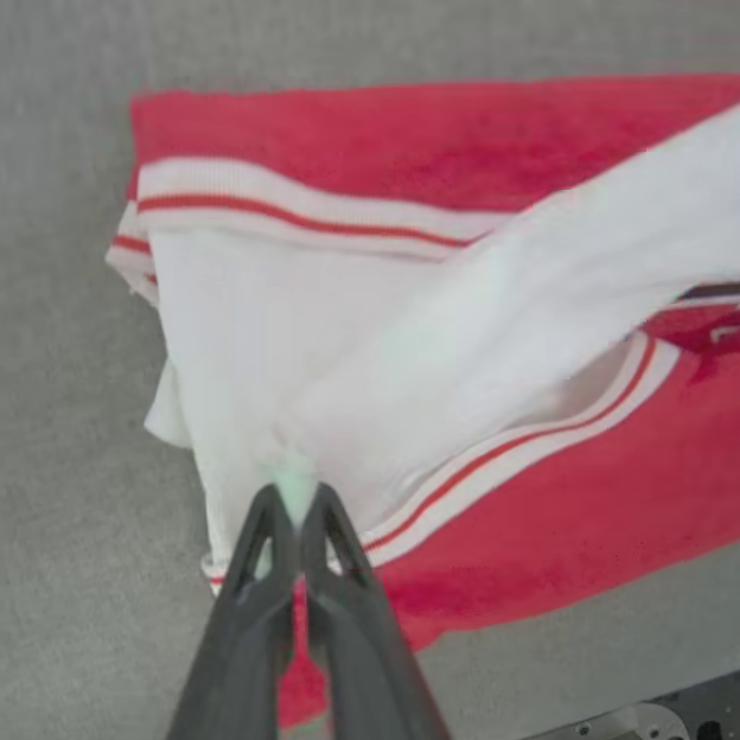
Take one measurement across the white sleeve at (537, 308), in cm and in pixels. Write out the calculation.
Actual size ~ 5.3 cm
Edge pixels: (493, 231), (575, 374)
Size in the image = sqrt((575 - 493)**2 + (374 - 231)**2) = 165 px
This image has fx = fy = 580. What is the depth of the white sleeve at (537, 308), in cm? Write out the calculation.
Depth = focal length * actual size / size in the image = 580 * 5.3 / 165 = 18.6 cm
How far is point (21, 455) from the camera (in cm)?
19.9
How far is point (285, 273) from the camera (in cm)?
16.9
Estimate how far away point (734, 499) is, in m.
0.207
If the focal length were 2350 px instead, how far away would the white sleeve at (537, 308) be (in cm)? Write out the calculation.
Depth = focal length * actual size / size in the image = 2350 * 5.3 / 165 = 75.5 cm
